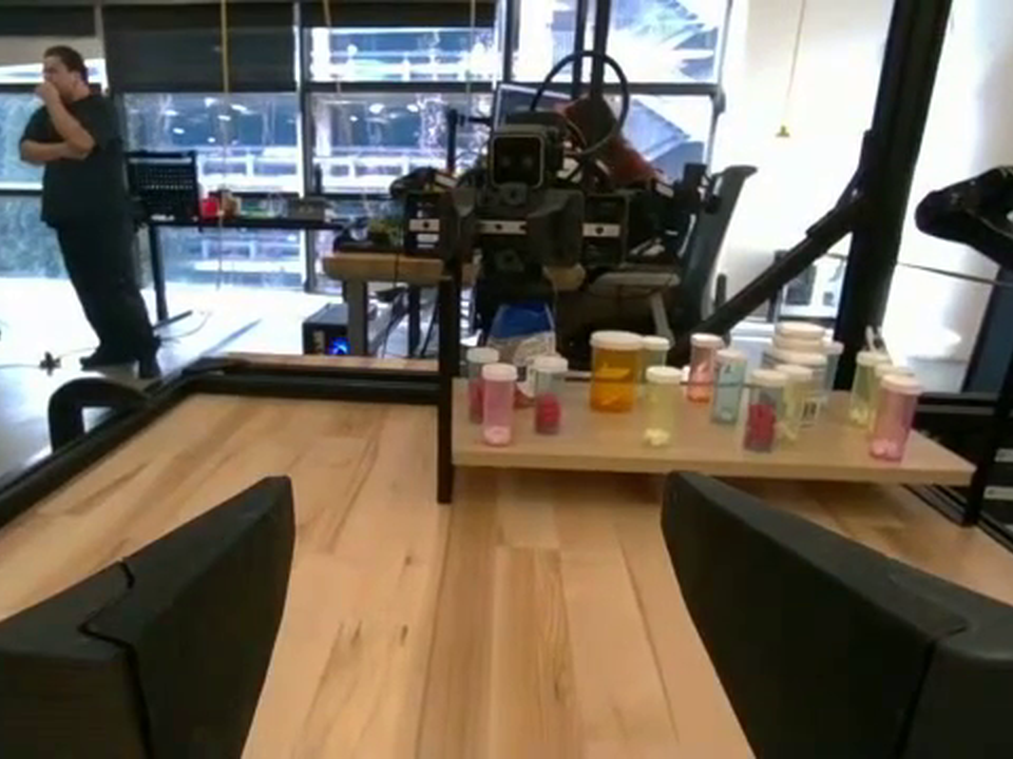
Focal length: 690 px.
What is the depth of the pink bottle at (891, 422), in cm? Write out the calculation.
Real size ~ 6.7 cm
Edges: (882, 459), (904, 375)
Size in pixels = sqrt((904 - 882)**2 + (459 - 375)**2) = 87 px
Depth = focal length * real size / size in pixels = 690 * 6.7 / 87 = 53.1 cm
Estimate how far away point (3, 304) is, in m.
4.55
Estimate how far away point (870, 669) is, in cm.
6.4
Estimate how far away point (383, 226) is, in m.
2.19
